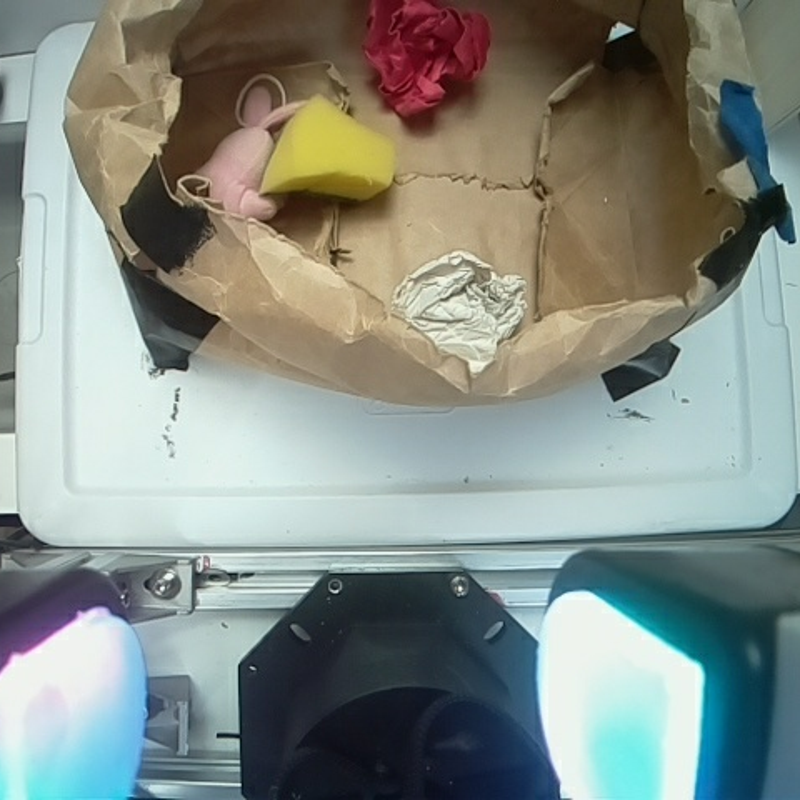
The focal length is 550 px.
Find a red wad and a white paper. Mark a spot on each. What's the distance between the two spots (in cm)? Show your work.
Red wad: at (427, 47), depth ≈ 24.7 cm
White paper: at (464, 304), depth ≈ 23.6 cm
Difference in the image plane ≈ 12.4 cm
Depth difference = 24.7 - 23.6 = 1.1 cm
Distance = √(difference in the image plane² + depth difference²) = √(12.4² + 1.1²) = 12.4 cm
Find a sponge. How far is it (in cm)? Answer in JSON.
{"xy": [329, 149], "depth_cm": 23.7}
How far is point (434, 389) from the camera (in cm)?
16.0
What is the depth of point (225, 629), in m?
0.27
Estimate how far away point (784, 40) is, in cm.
23.5
